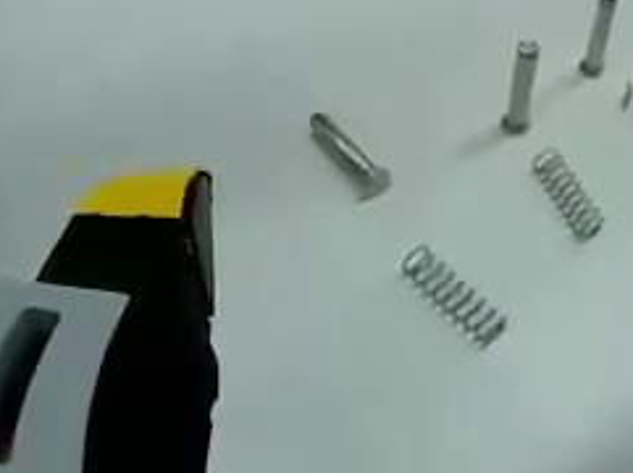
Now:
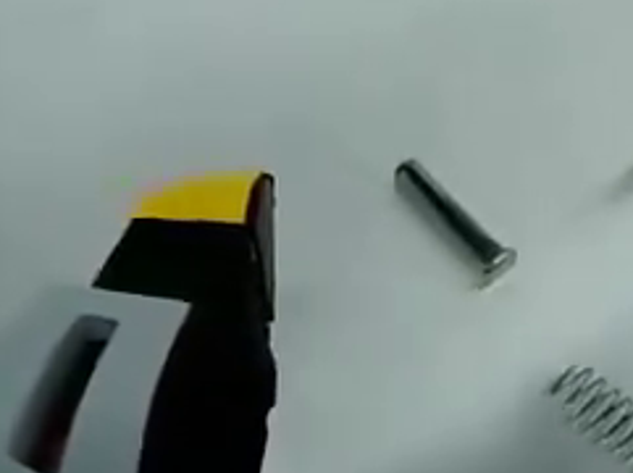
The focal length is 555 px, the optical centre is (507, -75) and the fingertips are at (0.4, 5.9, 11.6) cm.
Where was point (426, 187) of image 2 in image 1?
[330, 130]
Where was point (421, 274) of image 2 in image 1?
[321, 195]
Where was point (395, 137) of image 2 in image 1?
[313, 102]
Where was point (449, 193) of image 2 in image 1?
[346, 135]
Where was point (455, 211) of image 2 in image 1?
[349, 146]
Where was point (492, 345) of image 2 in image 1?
[368, 240]
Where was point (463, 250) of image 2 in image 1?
[352, 173]
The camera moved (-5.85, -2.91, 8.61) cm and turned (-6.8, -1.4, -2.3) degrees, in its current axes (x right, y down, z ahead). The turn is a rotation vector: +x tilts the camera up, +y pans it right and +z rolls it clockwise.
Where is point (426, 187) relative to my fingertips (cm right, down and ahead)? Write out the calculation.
In image 1: (330, 130)
Lens distortion: significant, but it mostly cancels in the depth
Without the rotation = (330, 130) rotated by (6.8, 1.4, 2.3) degrees = (344, 50)
Disparity in y = 50 - 187 = -137 px
Pixels from centre = 50 - (-75) = 125 px
Depth = (focal length × move down - pixels from centre × move ahead) / disparity = (555 × (-2.91) - 125 × 8.61) / (-137) = (-1615.05 - 1076.25) / (-137) = -2691.3 / (-137) = 19.6 cm
Right of the camera ≈ -3.1 cm
Down from the camera ≈ 10.1 cm
From the fingertips = (right, down, depth) - fingertips = (-3.1, 10.1, 19.6) - (0.4, 5.9, 11.6) = (-3.5, 4.2, 8.0) cm
Between the fingers? no
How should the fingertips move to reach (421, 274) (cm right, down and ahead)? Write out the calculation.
In image 1: (321, 195)
Lens distortion: too large to triangulate
Depth ≈ 17.2 cm
Right of the camera ≈ -3.1 cm
Down from the camera ≈ 12.8 cm
From the fingertips = (right, down, depth) - fingertips = (-3.1, 12.8, 17.2) - (0.4, 5.9, 11.6) = (-3.5, 6.9, 5.6) cm
Between the fingers? no
